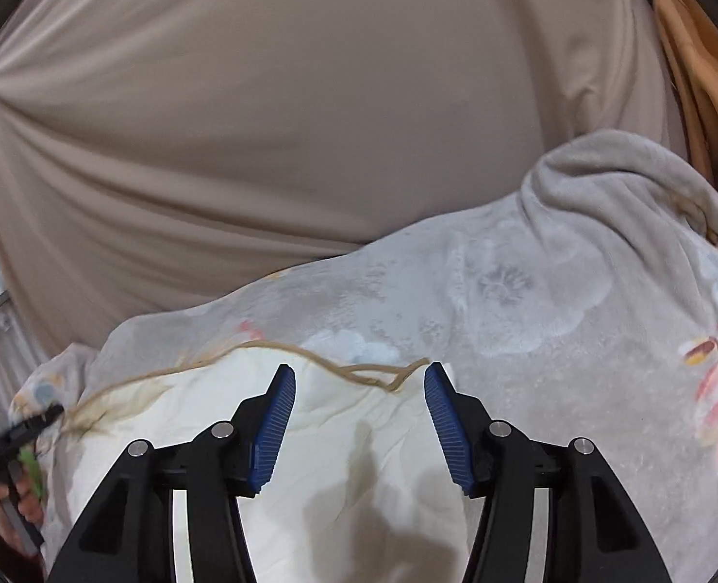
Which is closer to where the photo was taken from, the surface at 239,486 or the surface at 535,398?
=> the surface at 239,486
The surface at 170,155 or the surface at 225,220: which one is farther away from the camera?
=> the surface at 225,220
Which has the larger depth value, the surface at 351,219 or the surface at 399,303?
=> the surface at 351,219
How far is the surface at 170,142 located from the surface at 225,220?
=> 15.4 cm
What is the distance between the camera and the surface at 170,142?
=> 32.6 cm
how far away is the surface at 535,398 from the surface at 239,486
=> 21.6 cm
